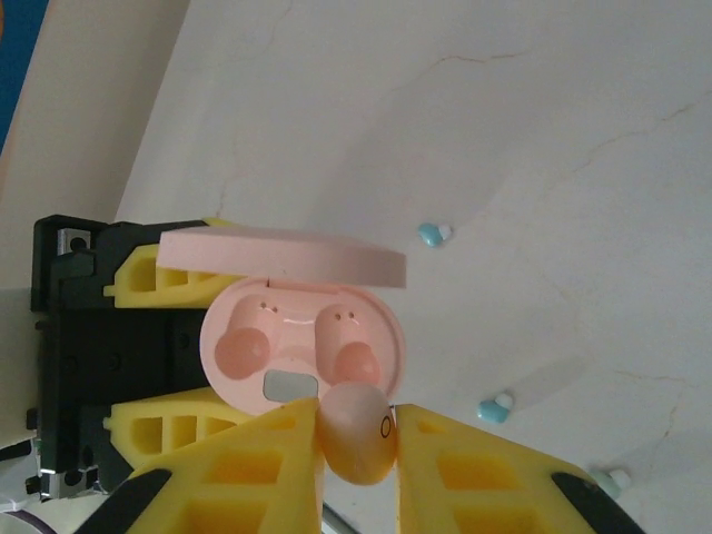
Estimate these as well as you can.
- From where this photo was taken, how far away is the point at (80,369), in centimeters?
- 13.9cm
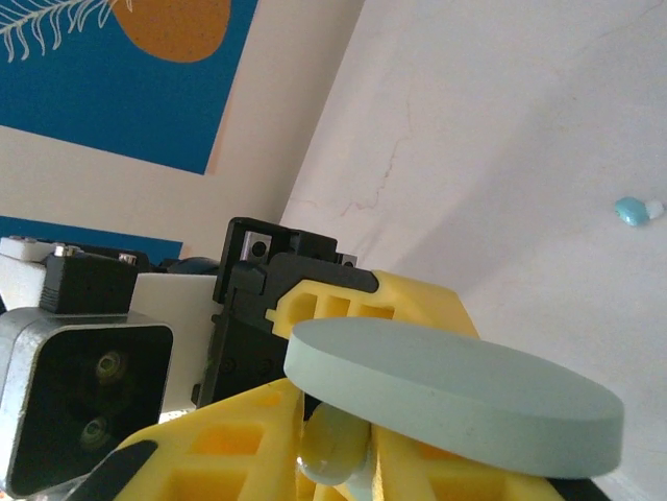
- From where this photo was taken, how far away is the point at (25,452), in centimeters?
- 9.3cm
